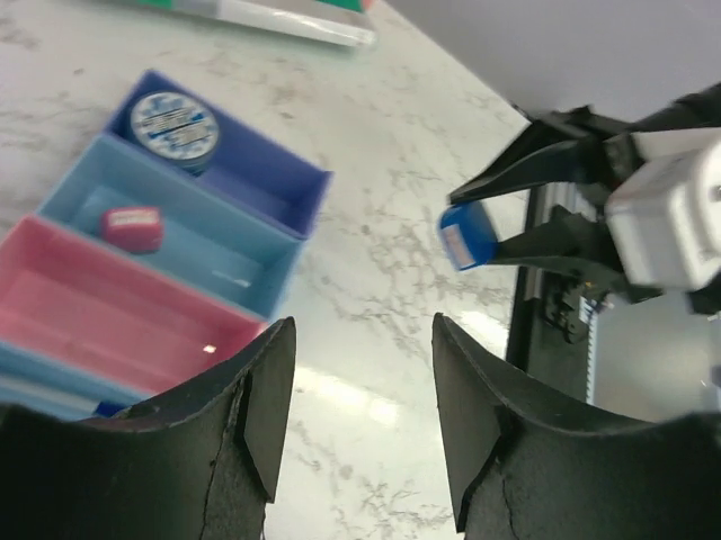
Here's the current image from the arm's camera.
If the picture stays fixed, which way must the frame move to put the blue bin at (221, 250) in the centre, left or right?
Answer: left
If the pink eraser is the target, is a leftward correction in the camera view the wrong move?
Answer: no
With sorted(objs, key=lambda o: o.x), would the pink bin at (81, 306) appear after or before a detection at the image's centre column?
Answer: before
